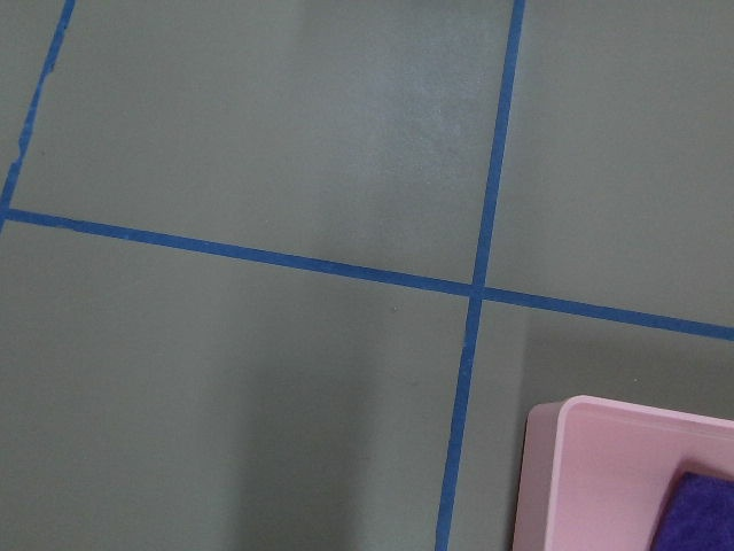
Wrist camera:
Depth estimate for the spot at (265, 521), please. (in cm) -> It's 39.2 cm away.
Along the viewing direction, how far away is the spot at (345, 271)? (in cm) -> The spot at (345, 271) sits about 42.5 cm away.
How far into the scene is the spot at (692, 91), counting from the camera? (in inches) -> Close to 17.5 in.
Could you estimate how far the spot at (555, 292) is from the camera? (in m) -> Maybe 0.416 m.
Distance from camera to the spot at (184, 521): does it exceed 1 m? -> no
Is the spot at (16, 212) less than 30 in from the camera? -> yes
